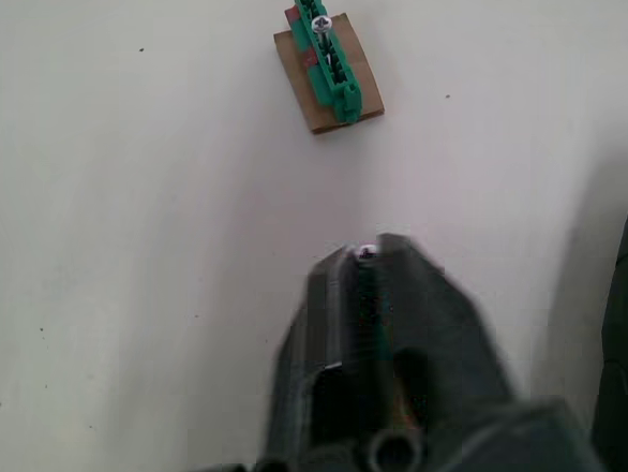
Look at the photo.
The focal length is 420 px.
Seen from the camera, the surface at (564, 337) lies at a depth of 4 inches.
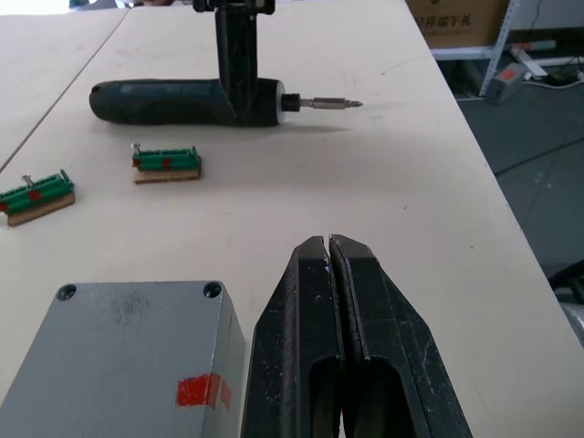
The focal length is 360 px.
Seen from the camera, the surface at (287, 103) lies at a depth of 12 inches.
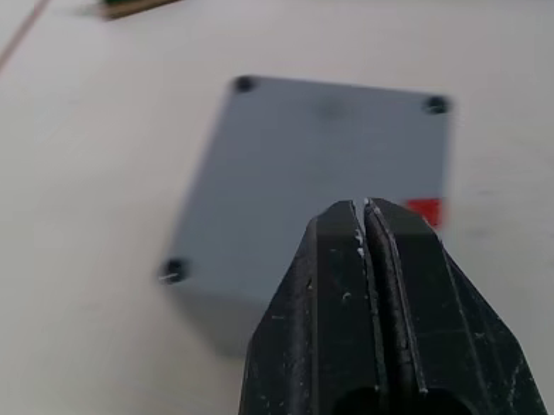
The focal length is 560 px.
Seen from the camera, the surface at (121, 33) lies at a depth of 11 inches.
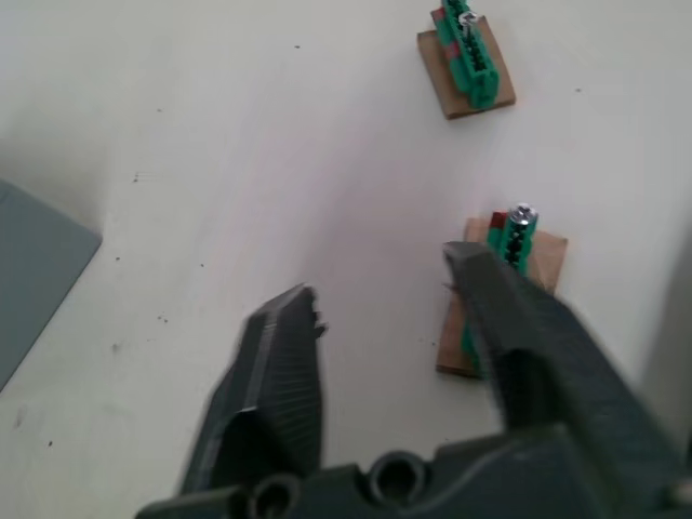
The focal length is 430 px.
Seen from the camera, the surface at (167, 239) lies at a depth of 5 inches.
